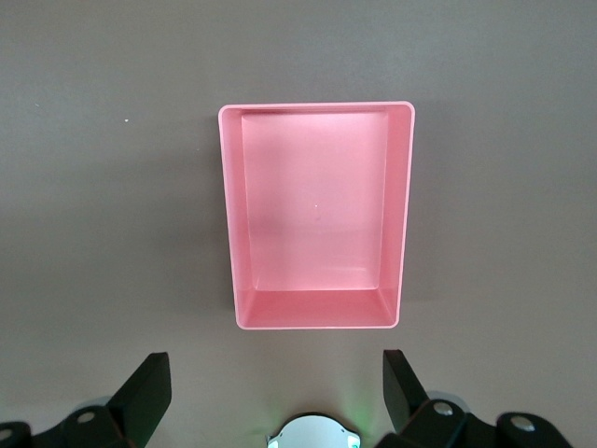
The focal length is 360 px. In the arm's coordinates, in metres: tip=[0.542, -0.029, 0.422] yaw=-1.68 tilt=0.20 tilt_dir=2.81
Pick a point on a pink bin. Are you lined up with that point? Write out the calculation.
Pink bin: pixel (318, 173)
Spot straight below the gripper: (302, 180)
Gap right in the image ≈ 0.024 m
Gap up in the image ≈ 0.011 m
Image right, in the arm's axes = (cos(yaw), sin(yaw)) = (cos(-1.68), sin(-1.68)) = (-0.109, -0.994)
Image up, in the arm's axes = (-sin(yaw), cos(yaw)) = (0.994, -0.109)
Move = gap right · image right + gap up · image up = 0.024 · (-0.109, -0.994) + 0.011 · (0.994, -0.109) = (0.008, -0.025) m
Goal = tip + move = (0.542, -0.029) + (0.008, -0.025) = (0.550, -0.054) m
Length of the move = √(0.008² + (-0.025)²) = 0.026 m
Lined up (within 0.02 m)? 0.026 ≥ 0.02, so no
